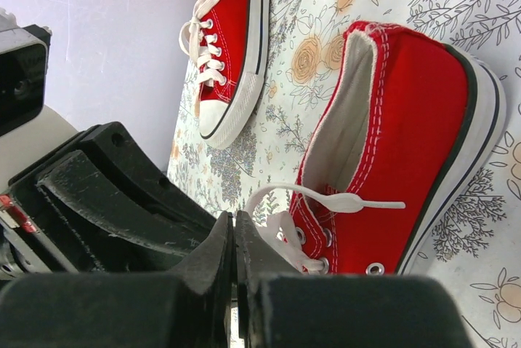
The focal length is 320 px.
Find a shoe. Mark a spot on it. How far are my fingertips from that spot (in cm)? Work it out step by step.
Where the fingertips would meet: pixel (235, 217), depth ≈ 14.9 cm
Shoe: pixel (410, 127), depth ≈ 12.6 cm
Ahead = object depth − fingertip depth = 12.6 − 14.9 = -2.3 cm
Right of the fingertips ≈ 7.1 cm
Down from the fingertips ≈ -3.9 cm
Straight-line distance = √(ahead² + right² + down²) = √((-2.3)² + 7.1² + (-3.9)²) = 8.4 cm
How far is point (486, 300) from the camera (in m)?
0.140
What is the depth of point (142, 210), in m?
0.147
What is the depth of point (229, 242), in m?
0.104
